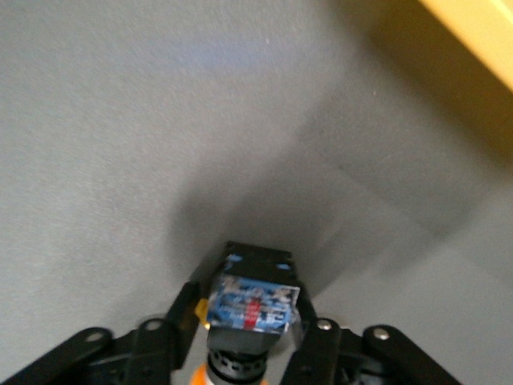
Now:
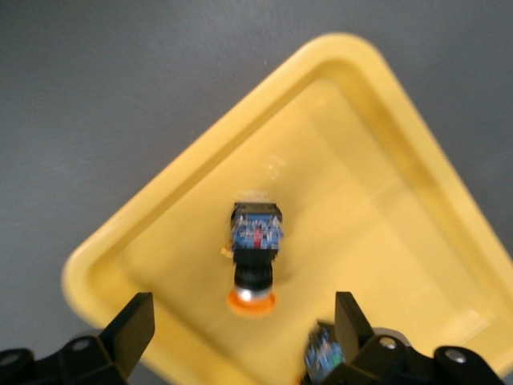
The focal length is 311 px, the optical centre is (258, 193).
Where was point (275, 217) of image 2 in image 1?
moved
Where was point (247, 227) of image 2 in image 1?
moved
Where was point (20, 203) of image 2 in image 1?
out of view
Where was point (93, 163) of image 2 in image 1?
out of view
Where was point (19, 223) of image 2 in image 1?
out of view
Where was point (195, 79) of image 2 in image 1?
out of view
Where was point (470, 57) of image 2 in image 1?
out of view
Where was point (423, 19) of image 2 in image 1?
out of view
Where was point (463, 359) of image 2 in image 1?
on the gripper
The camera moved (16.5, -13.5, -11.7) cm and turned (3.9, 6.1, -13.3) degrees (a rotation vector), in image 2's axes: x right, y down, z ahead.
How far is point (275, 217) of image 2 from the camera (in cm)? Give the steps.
Match in image 1: it moved, so can't triangulate
Depth ≈ 20.9 cm
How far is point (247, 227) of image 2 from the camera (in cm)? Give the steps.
Match in image 1: it moved, so can't triangulate
Depth ≈ 20.7 cm
